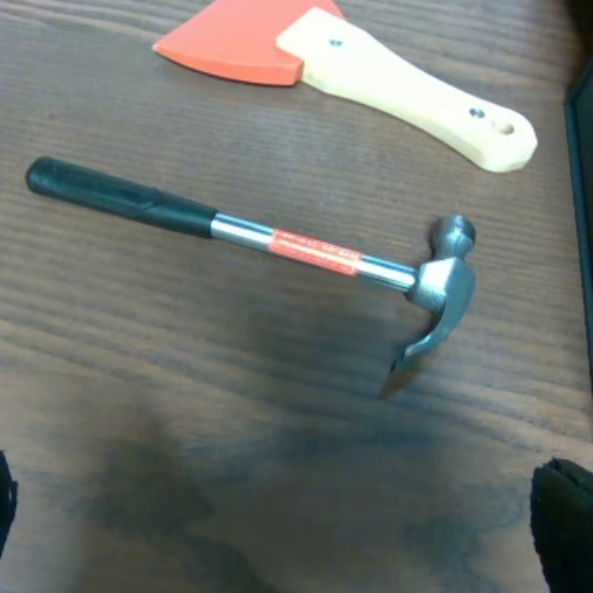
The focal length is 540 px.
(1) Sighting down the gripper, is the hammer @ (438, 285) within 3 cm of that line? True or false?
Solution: false
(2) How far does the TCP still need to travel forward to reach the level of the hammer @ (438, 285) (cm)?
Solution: 10.7 cm
